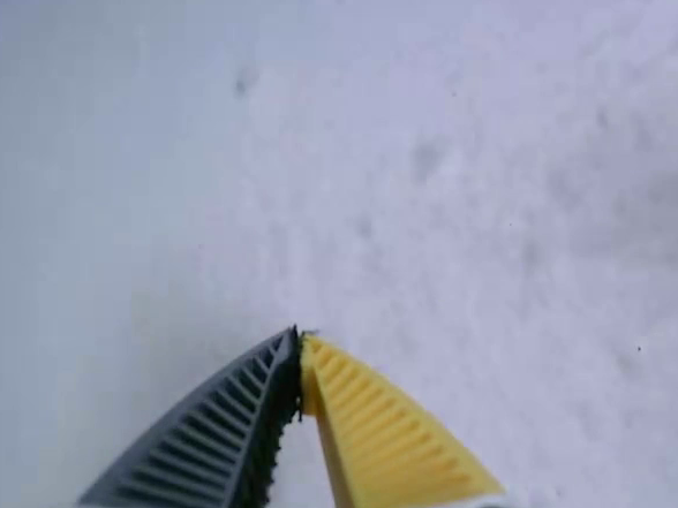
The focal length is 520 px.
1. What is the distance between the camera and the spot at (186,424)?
Depth: 3.7 in.
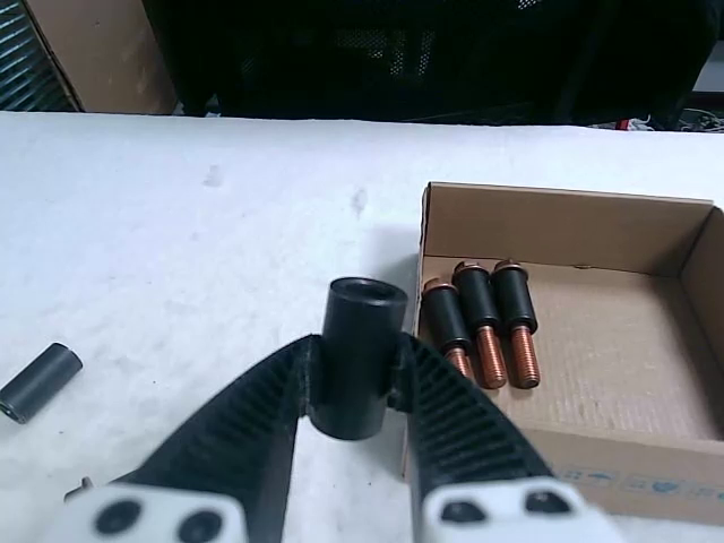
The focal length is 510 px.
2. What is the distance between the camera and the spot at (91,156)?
Depth: 15.5 in.
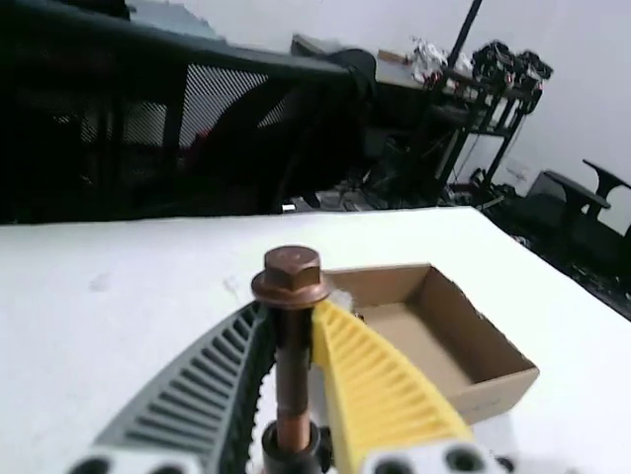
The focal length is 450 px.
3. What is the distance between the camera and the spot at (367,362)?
Depth: 3.7 in.
